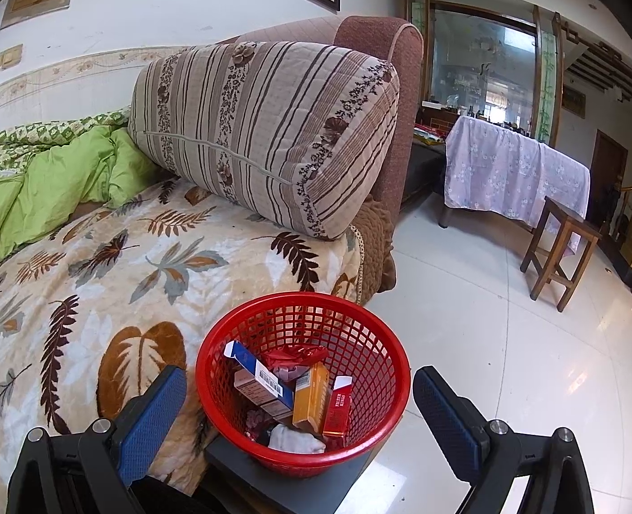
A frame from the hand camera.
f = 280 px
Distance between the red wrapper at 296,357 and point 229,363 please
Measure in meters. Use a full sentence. The distance of the red wrapper at 296,357 from point 229,363 is about 0.089 metres.
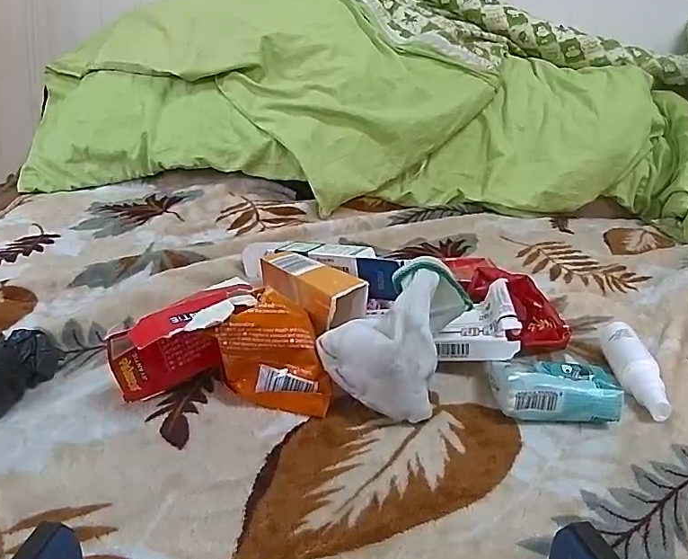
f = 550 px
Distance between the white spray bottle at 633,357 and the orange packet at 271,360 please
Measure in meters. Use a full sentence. The distance of the white spray bottle at 633,357 from the orange packet at 271,360 is about 0.239 metres.
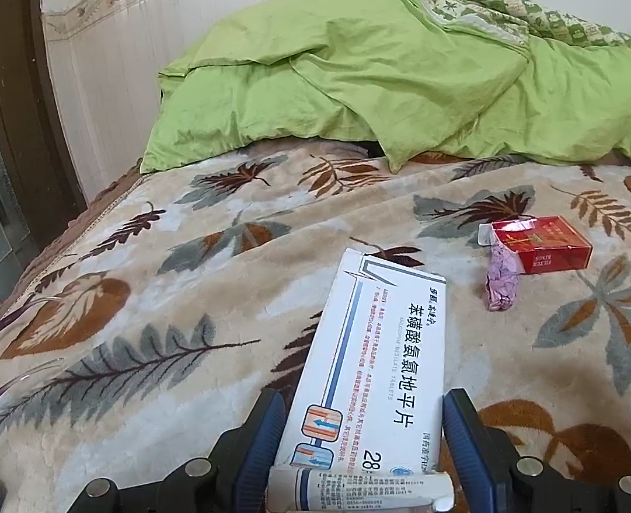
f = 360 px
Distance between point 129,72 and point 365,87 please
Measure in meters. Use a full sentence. The distance of point 129,72 from point 365,87 is about 0.735 metres.
